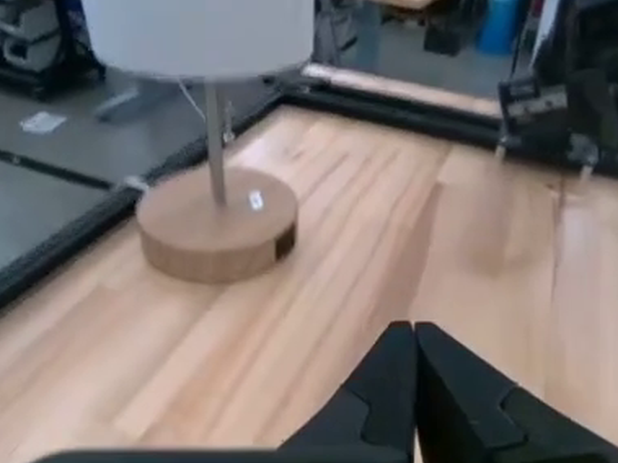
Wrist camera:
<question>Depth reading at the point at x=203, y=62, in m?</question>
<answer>0.35 m</answer>
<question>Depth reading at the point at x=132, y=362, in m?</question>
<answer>0.38 m</answer>
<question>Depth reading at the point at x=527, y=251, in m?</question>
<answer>0.49 m</answer>
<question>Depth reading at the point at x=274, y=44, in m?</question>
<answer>0.36 m</answer>
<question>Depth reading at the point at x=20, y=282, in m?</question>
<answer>0.43 m</answer>
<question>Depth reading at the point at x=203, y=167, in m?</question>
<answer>0.57 m</answer>
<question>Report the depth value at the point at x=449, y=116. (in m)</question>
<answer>0.73 m</answer>
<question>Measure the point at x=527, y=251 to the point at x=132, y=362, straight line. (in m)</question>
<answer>0.36 m</answer>
